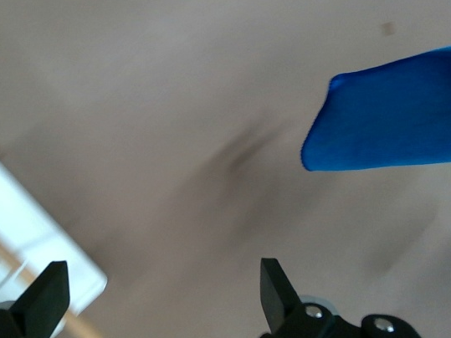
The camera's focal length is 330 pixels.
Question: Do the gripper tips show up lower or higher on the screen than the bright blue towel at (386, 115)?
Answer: lower

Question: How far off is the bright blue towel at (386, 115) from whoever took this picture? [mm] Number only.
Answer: 301

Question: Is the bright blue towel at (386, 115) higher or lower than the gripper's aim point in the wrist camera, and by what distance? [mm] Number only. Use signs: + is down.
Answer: -76

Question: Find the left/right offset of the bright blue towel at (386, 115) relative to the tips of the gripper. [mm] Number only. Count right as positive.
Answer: 196

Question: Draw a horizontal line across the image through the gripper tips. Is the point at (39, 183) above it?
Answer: yes

